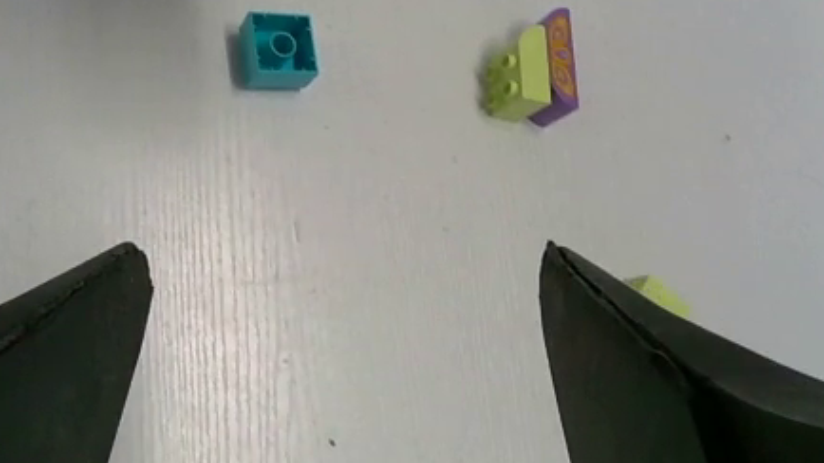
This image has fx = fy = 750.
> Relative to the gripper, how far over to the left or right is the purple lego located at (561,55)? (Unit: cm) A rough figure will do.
Roughly 11 centimeters right for the purple lego located at (561,55).
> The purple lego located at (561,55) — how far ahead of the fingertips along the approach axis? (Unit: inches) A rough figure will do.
9 inches along the approach axis.
